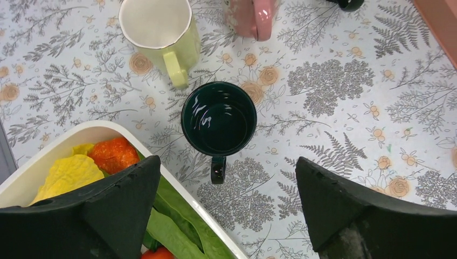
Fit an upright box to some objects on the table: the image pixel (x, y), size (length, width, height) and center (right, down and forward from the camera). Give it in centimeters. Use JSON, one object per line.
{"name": "dark green mug", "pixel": [218, 119], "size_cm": [10.7, 8.9, 7.9], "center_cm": [-0.5, 0.1, 31.2]}

